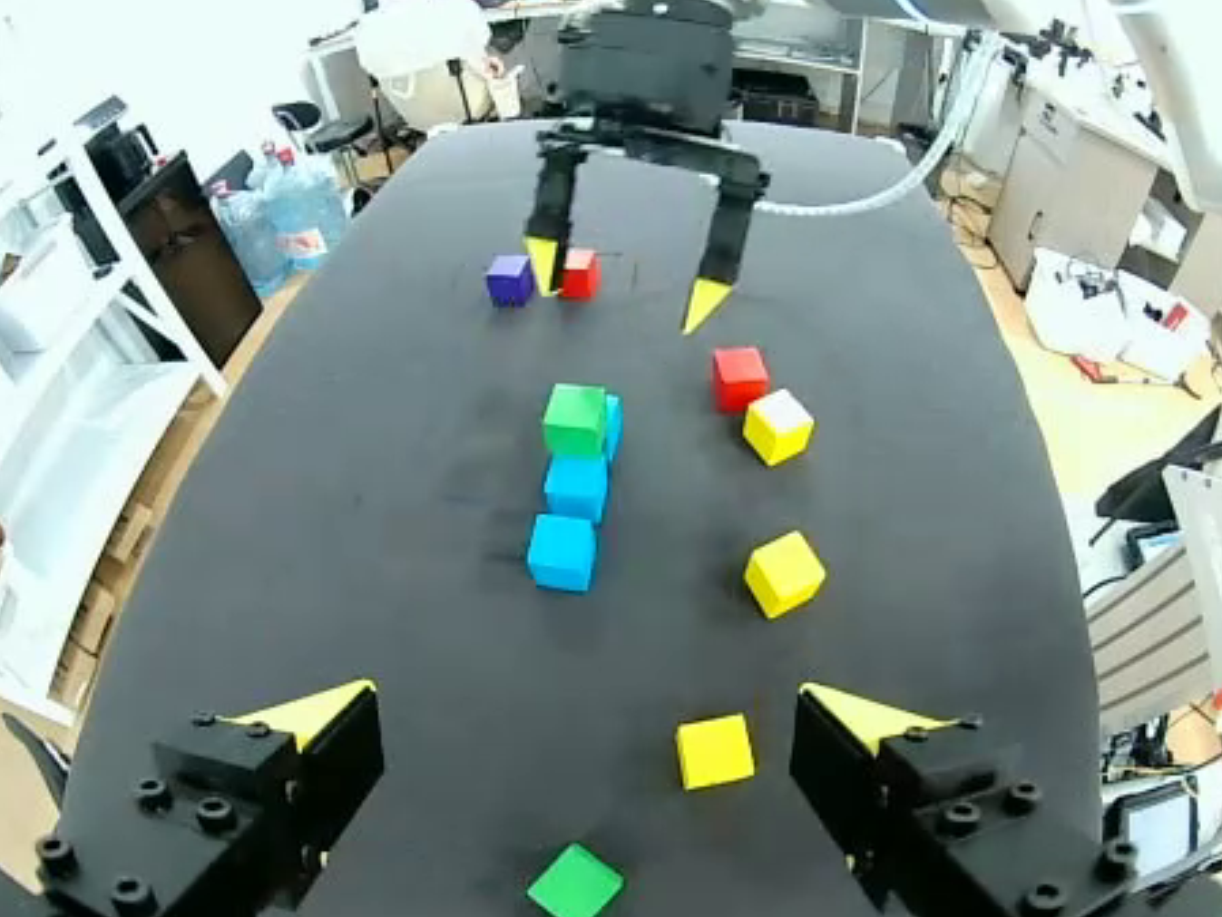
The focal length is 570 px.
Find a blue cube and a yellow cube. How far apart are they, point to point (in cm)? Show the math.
Blue cube: pixel (562, 551), depth: about 30.4 cm
Yellow cube: pixel (785, 572), depth: about 28.0 cm
Offset in the image plane: about 11.6 cm
Depth offset = 30.4 - 28.0 = 2.4 cm
Distance = sqrt(offset in the image plane^2 + depth offset^2) = sqrt(11.6^2 + 2.4^2) = 11.8 cm
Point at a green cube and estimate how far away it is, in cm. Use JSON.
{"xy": [578, 880], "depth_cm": 20.9}
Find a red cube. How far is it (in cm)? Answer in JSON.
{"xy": [741, 382], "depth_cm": 35.7}
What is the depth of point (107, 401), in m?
1.44
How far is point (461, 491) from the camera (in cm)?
36.4
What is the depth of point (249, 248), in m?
1.73
